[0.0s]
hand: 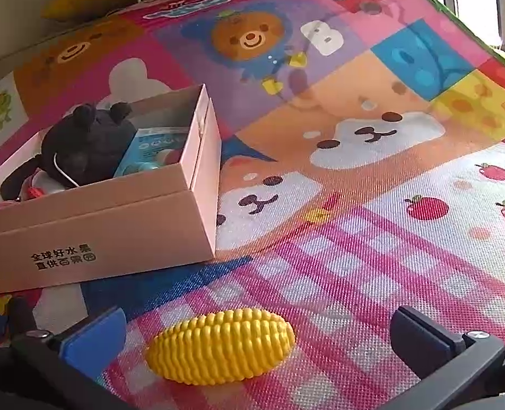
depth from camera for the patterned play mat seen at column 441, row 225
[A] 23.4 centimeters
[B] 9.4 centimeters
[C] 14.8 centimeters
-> [A] 23.4 centimeters
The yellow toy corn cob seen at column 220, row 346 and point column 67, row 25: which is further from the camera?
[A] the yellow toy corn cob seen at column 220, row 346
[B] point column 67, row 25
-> [B] point column 67, row 25
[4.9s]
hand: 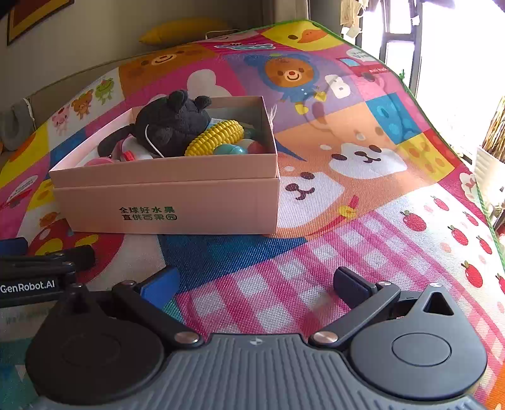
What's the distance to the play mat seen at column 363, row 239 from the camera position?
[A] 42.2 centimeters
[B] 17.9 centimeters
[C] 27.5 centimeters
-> [B] 17.9 centimeters
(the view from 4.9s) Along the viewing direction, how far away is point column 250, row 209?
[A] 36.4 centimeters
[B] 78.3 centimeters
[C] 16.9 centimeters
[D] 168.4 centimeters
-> [C] 16.9 centimeters
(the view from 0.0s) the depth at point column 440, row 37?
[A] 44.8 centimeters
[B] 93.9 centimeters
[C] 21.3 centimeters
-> [A] 44.8 centimeters
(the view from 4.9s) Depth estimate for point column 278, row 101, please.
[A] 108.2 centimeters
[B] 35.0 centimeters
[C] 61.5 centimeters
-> [B] 35.0 centimeters
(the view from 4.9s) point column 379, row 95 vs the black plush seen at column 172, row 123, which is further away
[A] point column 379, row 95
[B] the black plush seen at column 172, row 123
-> [A] point column 379, row 95
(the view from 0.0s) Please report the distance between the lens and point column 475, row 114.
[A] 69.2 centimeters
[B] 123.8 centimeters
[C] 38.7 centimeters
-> [C] 38.7 centimeters
